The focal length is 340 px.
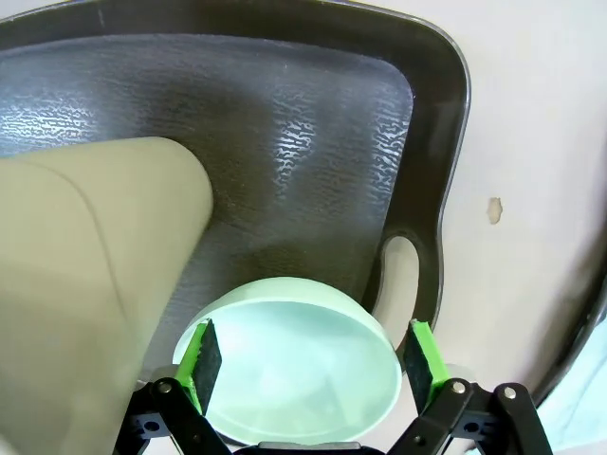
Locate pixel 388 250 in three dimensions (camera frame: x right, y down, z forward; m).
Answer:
(0.045, 0.009, 0.185)

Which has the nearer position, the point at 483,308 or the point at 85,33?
the point at 85,33

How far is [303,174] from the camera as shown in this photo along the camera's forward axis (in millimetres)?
172

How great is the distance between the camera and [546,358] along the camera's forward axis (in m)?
0.213

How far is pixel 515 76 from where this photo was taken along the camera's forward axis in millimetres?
146

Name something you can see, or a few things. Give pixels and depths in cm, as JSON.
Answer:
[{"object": "mint bowl", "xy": [285, 323], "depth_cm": 16.6}]

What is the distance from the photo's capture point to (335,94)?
0.157m

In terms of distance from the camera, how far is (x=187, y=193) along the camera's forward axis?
0.464 feet

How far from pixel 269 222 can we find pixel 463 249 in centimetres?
11.1

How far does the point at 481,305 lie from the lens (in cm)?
19.8

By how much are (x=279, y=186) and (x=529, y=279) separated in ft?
0.547

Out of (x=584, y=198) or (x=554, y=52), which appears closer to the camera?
(x=554, y=52)

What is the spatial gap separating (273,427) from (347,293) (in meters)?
0.085

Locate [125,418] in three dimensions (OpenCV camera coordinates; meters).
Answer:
(-0.051, 0.052, 0.079)

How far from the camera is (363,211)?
6.98 inches

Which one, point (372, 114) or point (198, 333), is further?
point (372, 114)

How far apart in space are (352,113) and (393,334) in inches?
5.34

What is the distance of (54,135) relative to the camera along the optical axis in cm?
16.9
